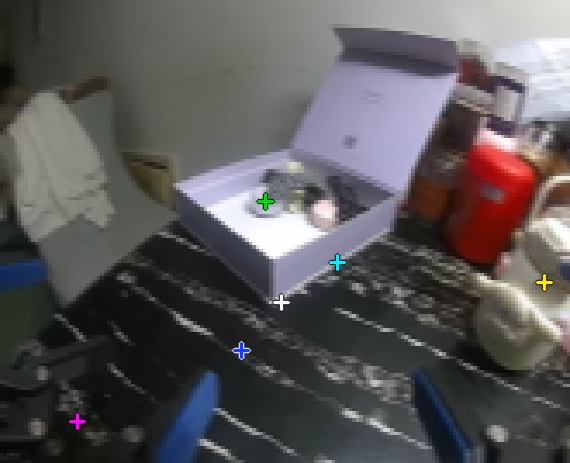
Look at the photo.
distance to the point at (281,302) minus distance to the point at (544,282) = 13.5 cm.
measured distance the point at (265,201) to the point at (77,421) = 35.6 cm.
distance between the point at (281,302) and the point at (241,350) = 7.2 cm.
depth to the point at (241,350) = 26.3 cm.
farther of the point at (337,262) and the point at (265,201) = The point at (265,201).
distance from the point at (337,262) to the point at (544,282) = 23.9 cm.
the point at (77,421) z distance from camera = 18.7 cm.
